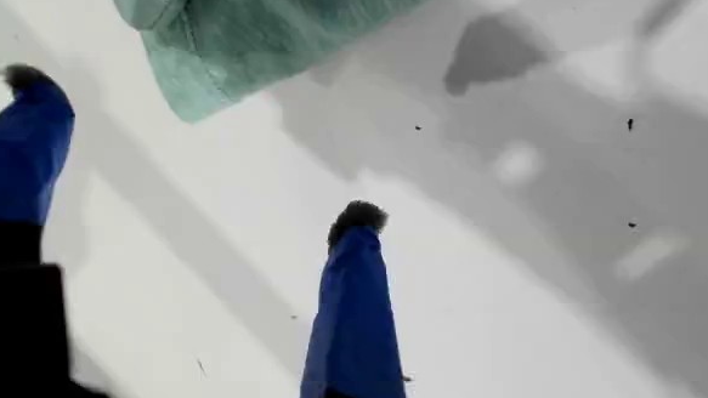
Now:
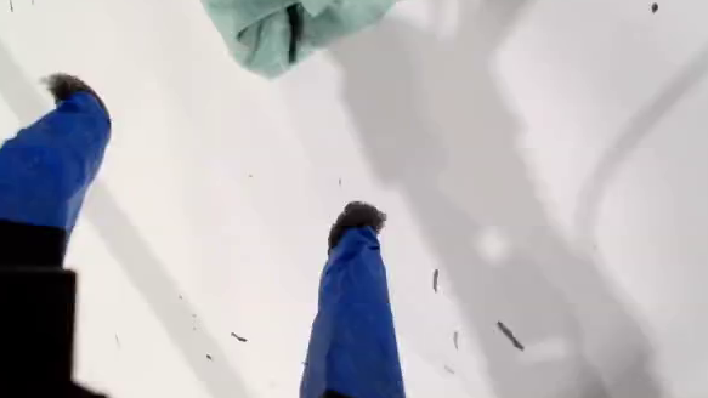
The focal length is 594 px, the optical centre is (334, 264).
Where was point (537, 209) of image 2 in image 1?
out of view
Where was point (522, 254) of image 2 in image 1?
out of view
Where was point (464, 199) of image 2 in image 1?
out of view
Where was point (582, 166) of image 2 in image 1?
out of view
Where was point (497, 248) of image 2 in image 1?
out of view
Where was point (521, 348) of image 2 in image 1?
out of view
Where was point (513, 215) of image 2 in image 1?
out of view
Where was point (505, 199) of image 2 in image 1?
out of view
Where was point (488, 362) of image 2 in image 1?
out of view
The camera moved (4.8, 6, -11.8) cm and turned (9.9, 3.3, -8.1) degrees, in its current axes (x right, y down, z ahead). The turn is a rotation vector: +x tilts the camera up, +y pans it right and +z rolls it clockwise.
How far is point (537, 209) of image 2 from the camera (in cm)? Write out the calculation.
Match in image 1: out of view, so can't triangulate
Depth by eye ≈ 23.5 cm
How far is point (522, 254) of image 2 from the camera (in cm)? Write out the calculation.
Match in image 1: out of view, so can't triangulate
Depth by eye ≈ 24.5 cm
